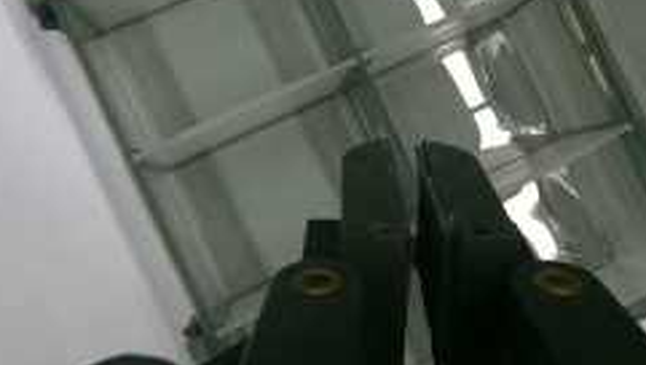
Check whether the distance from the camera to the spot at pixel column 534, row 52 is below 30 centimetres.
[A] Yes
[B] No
A
